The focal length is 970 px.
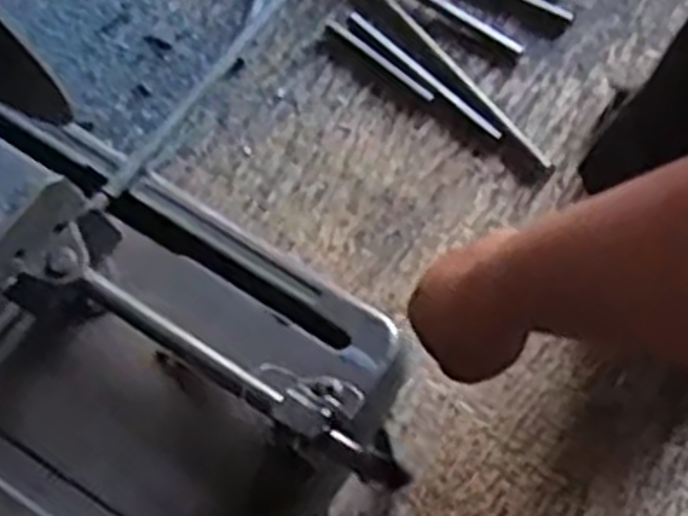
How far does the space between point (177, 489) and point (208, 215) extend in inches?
7.37

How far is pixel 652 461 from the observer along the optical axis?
26.75 inches

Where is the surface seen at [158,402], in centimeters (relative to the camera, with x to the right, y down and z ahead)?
(-12.0, 9.5, 64.9)

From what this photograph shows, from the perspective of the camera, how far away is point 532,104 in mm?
776

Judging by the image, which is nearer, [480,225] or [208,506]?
[208,506]

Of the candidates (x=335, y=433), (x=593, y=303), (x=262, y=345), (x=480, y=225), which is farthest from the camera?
(x=480, y=225)

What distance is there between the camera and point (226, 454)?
25.14 inches

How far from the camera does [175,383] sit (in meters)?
0.651

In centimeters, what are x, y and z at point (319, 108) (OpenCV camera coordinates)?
(-1.9, -12.2, 79.3)

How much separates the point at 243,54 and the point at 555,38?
0.853ft

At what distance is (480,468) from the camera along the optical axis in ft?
2.247

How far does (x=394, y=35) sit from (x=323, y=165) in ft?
0.420

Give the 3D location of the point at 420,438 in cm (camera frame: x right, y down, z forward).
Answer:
(5.5, 13.0, 69.5)

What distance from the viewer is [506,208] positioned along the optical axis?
74.7 centimetres

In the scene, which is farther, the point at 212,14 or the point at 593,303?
the point at 212,14

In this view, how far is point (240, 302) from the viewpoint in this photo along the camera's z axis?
2.202 ft

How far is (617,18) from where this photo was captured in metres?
0.788

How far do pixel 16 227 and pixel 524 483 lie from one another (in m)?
0.390

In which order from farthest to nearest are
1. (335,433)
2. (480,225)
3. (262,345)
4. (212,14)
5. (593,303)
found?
(212,14)
(480,225)
(262,345)
(335,433)
(593,303)

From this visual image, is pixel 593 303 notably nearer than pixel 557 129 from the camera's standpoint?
Yes

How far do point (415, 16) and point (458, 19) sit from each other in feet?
0.119

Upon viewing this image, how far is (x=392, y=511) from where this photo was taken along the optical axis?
68.2 centimetres

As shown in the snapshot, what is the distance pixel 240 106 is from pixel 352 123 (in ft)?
0.308
